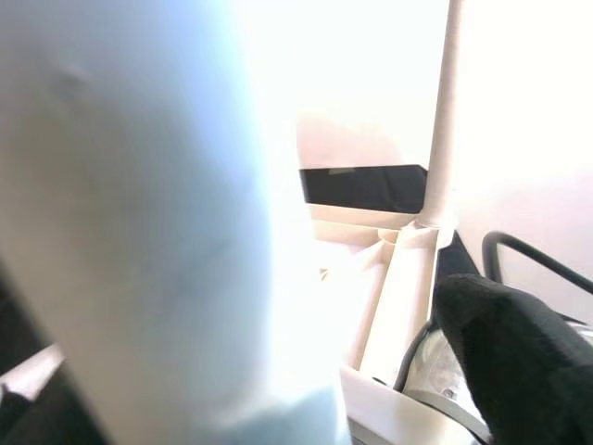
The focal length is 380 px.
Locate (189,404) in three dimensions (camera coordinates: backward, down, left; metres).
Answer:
(-0.061, 0.029, 0.018)

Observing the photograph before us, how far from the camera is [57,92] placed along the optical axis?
70 mm

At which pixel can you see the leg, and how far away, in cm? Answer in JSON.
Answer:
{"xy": [166, 231], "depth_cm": 7.0}

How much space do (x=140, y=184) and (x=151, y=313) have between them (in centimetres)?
2.5

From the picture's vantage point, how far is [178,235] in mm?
71

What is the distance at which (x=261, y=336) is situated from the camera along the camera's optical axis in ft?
0.226

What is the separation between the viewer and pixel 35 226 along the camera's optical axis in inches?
3.40

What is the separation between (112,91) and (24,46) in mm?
42

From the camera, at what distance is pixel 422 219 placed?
52.3cm

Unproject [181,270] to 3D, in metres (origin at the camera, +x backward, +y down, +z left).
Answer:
(-0.068, 0.009, 0.022)

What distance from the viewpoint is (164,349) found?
62 millimetres

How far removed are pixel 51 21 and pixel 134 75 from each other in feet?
0.058

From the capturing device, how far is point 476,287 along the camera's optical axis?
0.083 m

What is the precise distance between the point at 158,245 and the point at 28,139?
0.106 ft

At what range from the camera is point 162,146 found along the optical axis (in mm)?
79
